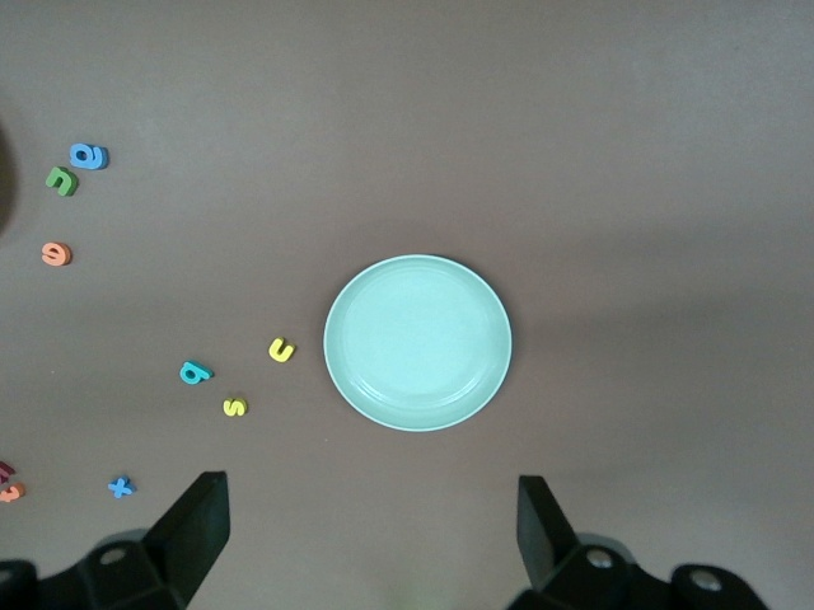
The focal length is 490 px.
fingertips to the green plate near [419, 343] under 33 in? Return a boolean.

True

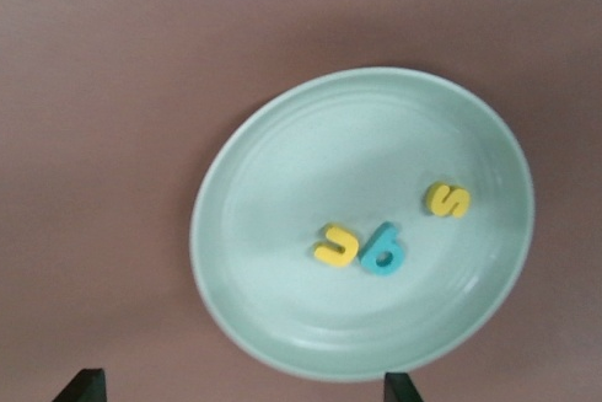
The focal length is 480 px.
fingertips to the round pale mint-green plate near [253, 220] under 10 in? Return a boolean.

True

